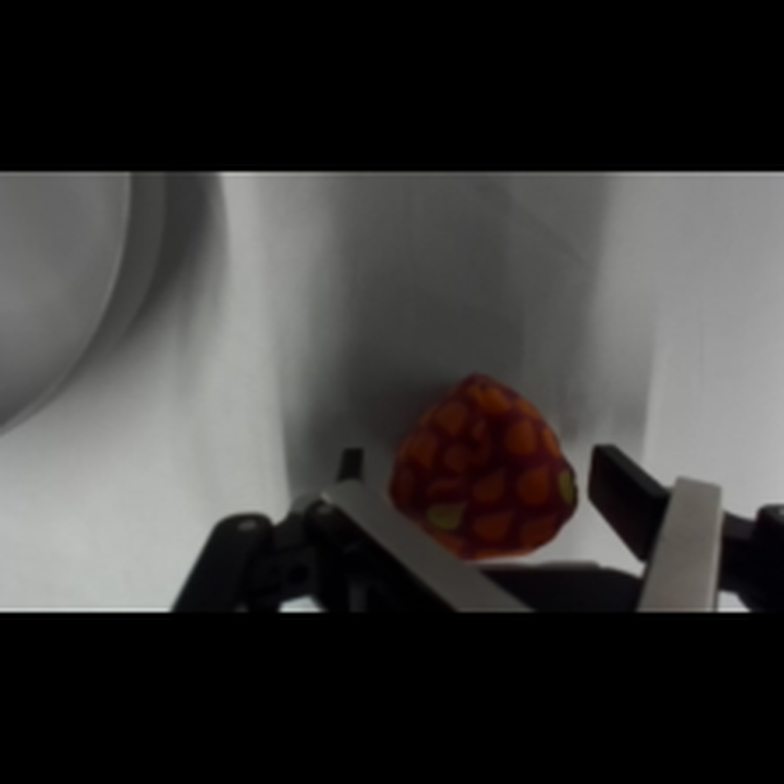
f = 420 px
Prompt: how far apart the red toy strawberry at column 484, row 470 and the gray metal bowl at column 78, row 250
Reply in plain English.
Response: Going straight from the red toy strawberry at column 484, row 470 to the gray metal bowl at column 78, row 250 covers 6.6 in.

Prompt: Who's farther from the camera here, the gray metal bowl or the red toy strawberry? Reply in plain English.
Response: Between the gray metal bowl and the red toy strawberry, the object deeper in the scene is the gray metal bowl.

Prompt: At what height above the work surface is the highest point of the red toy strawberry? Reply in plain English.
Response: Measured up from the work surface, the highest point of the red toy strawberry is at 2.1 in.

